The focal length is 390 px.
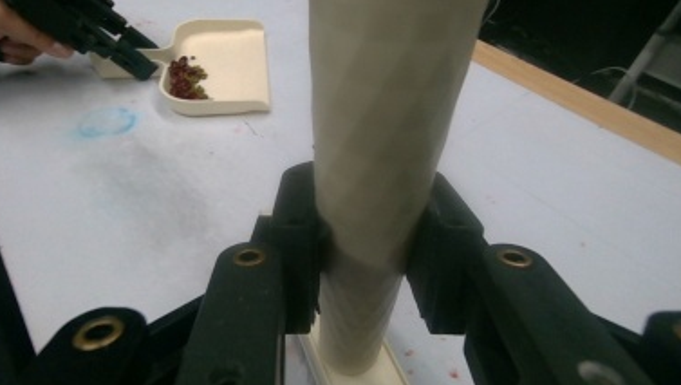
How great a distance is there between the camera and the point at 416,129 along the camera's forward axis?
0.217 feet

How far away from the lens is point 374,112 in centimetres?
6.3

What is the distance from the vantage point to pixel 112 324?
60 millimetres

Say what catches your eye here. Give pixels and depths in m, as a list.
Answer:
- dustpan (221, 64): 0.430 m
- brush handle (383, 149): 0.068 m

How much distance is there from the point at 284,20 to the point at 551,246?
422mm

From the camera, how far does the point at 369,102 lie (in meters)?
0.062

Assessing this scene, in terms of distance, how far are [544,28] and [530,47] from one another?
0.111 m

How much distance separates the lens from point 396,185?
74 millimetres

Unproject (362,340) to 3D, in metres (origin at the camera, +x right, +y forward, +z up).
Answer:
(0.007, 0.125, -0.047)

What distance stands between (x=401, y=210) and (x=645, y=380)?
44 millimetres

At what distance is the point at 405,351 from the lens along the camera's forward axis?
0.750ft

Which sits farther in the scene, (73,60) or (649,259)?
(73,60)

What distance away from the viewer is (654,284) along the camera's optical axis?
0.284m

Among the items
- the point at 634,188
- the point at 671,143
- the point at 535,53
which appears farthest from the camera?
the point at 535,53

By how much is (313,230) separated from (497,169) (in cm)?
30.9

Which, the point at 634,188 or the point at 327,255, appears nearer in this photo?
the point at 327,255

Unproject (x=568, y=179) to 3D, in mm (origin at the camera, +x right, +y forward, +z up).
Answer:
(201, 352, 11)

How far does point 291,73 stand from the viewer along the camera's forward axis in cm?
43.5
